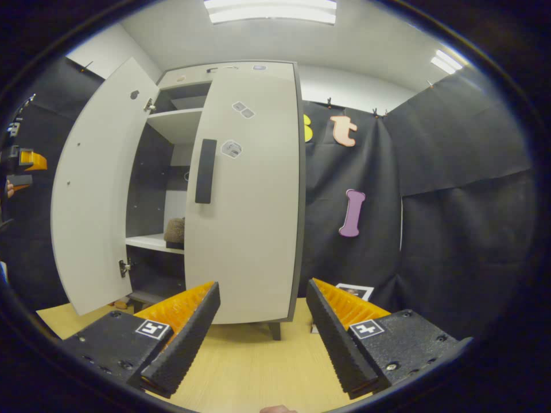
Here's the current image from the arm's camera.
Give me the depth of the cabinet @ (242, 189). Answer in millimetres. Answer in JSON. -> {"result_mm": 401}
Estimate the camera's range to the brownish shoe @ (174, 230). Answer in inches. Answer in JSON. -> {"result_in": 15.0}
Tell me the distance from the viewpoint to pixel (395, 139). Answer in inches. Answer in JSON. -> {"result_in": 37.0}
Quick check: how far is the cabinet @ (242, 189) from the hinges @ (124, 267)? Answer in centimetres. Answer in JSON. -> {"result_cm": 43.8}
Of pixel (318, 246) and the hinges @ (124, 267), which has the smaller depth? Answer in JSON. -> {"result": "hinges @ (124, 267)"}
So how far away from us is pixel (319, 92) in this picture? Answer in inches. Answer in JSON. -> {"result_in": 44.3}
